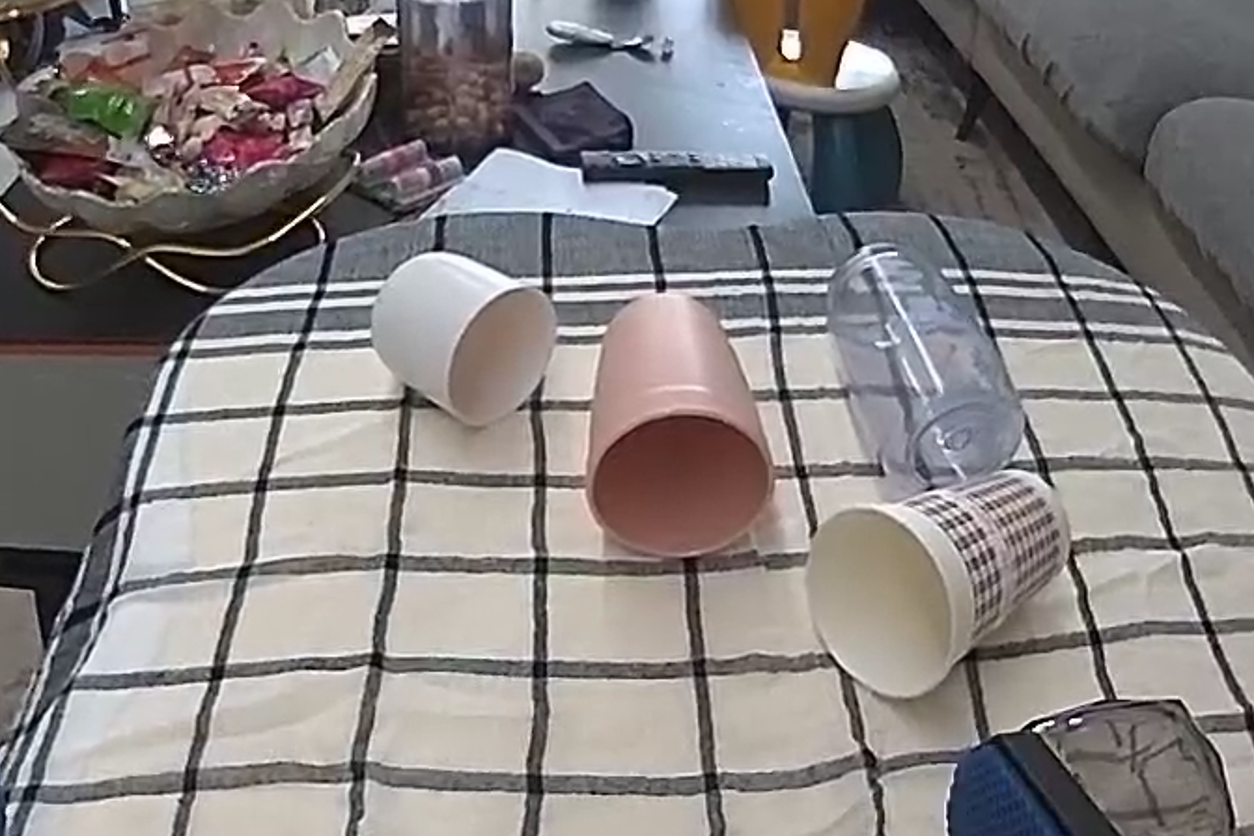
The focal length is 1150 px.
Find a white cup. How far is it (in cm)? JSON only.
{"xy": [467, 333], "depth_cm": 50.0}
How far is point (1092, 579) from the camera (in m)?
0.445
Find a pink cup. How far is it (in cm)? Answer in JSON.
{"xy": [672, 450], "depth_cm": 47.2}
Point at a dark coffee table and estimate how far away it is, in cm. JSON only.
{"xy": [696, 40], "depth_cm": 122.3}
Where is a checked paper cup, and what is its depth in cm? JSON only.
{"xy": [939, 575], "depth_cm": 36.9}
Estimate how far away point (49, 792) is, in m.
0.381
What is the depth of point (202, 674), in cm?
42.6
